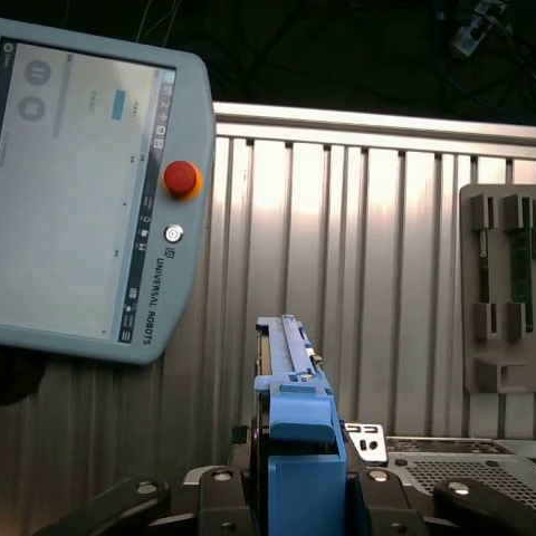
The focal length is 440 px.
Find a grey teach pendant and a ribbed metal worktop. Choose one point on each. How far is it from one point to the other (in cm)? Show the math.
Grey teach pendant: pixel (76, 190), depth ≈ 40.7 cm
Ribbed metal worktop: pixel (388, 247), depth ≈ 45.7 cm
Gap across the image ≈ 30.6 cm
Depth gap = 45.7 - 40.7 = 5.0 cm
Distance = sqrt(gap across the image^2 + depth gap^2) = sqrt(30.6^2 + 5.0^2) = 31.0 cm
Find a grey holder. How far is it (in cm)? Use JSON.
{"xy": [499, 370], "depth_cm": 42.0}
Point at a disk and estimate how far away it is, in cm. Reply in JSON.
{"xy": [287, 370], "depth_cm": 14.5}
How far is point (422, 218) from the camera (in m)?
0.461
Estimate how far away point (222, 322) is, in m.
0.443
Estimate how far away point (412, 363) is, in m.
0.454
